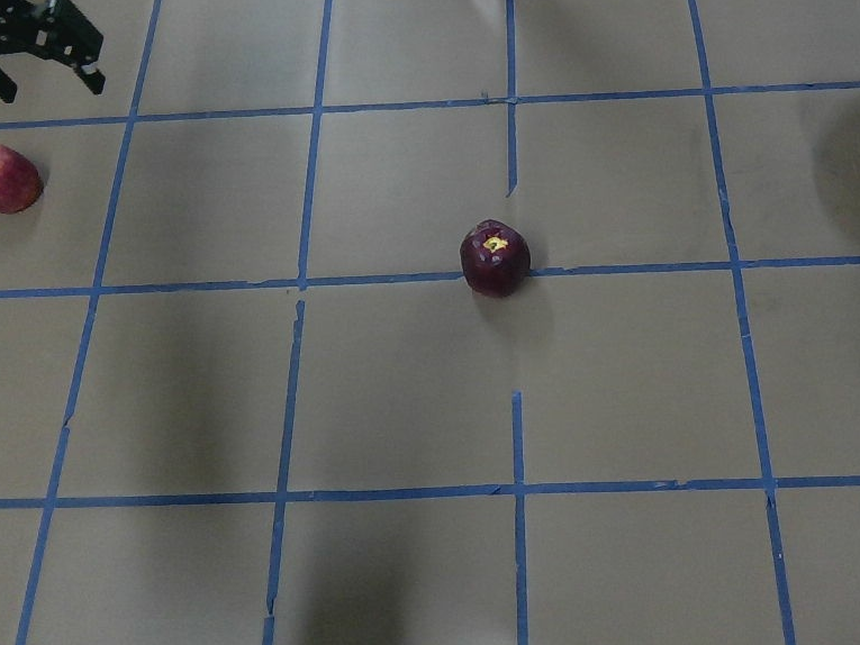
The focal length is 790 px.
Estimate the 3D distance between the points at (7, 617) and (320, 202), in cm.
52.9
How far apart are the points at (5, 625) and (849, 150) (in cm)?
103.1
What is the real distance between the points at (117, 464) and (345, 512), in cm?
25.1
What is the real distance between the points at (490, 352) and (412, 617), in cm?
27.4
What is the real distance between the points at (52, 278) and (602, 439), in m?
0.653
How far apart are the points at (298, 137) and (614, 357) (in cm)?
47.8
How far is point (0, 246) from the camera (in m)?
0.938
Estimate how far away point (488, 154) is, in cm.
94.8
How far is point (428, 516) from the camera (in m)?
0.777
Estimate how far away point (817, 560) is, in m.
0.744
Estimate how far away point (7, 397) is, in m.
0.862
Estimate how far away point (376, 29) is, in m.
1.042
